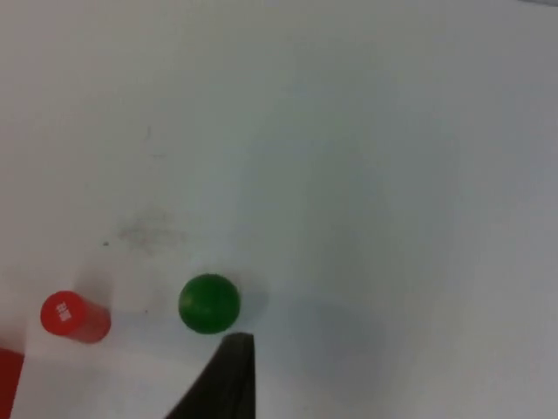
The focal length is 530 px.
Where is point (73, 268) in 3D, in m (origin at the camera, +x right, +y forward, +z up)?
(-0.158, 0.413, -0.034)

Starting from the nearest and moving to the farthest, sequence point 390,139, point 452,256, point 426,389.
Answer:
1. point 426,389
2. point 452,256
3. point 390,139

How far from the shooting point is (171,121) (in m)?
0.462

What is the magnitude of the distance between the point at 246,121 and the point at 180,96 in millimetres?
64

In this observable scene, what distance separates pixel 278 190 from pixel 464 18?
25.7 centimetres

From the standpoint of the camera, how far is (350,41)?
0.501 meters

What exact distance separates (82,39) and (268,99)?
0.587 feet

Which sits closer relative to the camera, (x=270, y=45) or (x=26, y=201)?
(x=26, y=201)

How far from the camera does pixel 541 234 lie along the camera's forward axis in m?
0.440

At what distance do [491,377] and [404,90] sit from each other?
25.5 cm

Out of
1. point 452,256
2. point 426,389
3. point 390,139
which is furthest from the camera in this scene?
point 390,139

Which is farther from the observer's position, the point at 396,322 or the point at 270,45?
the point at 270,45

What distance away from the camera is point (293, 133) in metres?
0.464

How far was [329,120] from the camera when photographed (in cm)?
47.0

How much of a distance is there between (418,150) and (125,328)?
0.282 meters

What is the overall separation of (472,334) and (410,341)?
4.9 centimetres

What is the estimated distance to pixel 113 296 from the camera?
0.406 m

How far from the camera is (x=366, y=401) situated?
0.388 meters

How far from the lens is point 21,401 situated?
1.239 ft

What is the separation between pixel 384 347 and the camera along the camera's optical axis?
40.1 cm

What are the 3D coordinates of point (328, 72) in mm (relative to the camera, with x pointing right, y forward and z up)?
(46, 488, 139)

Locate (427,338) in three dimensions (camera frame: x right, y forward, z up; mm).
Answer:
(114, 406, -86)
